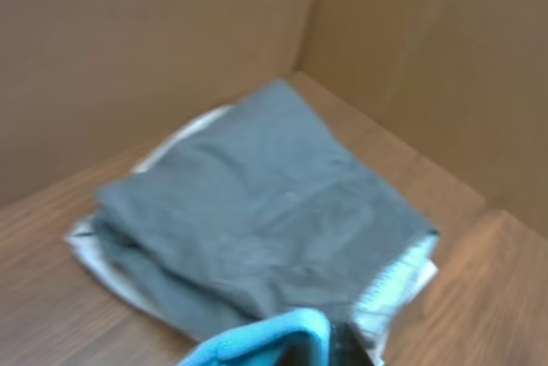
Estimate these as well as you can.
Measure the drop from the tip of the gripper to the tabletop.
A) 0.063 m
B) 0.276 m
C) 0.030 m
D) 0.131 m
B
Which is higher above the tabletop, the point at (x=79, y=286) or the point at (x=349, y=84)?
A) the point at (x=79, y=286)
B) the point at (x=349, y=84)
B
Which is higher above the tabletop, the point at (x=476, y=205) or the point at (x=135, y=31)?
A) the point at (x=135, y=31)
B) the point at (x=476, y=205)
A
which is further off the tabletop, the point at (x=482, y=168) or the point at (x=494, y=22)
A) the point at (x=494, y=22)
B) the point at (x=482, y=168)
A
